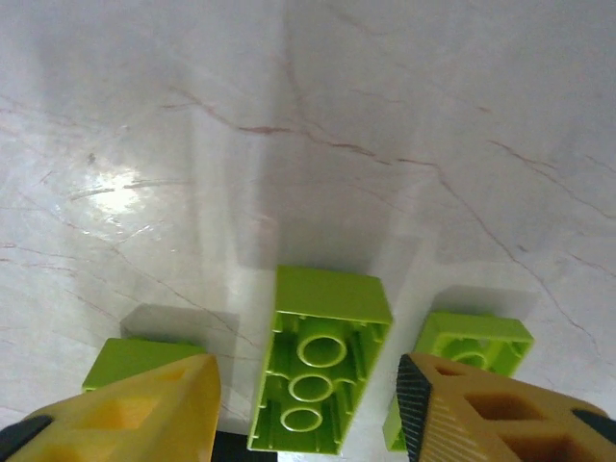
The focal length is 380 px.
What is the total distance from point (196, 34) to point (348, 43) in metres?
0.034

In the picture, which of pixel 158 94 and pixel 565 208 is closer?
pixel 158 94

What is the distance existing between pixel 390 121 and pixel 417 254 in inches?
1.67

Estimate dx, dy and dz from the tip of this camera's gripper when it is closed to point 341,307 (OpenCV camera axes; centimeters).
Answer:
(0.8, -1.5, 0.6)

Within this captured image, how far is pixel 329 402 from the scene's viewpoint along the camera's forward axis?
0.130 meters

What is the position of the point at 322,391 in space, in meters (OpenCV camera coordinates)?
(0.006, 0.049, 0.115)

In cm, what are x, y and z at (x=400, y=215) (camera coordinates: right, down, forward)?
(2.8, -0.5, 10.8)

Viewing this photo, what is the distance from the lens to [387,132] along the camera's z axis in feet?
0.314

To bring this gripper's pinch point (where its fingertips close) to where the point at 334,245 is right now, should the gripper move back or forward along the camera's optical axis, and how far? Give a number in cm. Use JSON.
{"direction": "forward", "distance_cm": 2.0}

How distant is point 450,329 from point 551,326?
0.155 ft

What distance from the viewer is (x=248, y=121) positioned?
0.093 m

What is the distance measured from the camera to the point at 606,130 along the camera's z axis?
0.098 metres

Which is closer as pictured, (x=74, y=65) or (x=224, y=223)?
(x=74, y=65)

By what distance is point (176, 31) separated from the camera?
82 mm

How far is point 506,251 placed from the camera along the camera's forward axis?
0.116 meters

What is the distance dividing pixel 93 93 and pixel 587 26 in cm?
11.5

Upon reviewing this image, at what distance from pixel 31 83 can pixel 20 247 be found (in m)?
0.049

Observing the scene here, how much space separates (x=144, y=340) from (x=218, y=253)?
1.80 inches

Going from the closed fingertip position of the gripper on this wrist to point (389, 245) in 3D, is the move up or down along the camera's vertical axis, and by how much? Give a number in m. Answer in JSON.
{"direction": "up", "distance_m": 0.031}

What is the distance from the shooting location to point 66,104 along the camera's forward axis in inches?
3.51

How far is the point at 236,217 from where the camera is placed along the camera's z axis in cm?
10.6

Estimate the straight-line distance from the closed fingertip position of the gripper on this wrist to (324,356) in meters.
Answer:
0.016

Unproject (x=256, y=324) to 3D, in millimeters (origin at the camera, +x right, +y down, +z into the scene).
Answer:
(-16, 31, 128)

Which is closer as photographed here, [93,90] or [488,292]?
[93,90]

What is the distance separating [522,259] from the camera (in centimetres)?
11.8
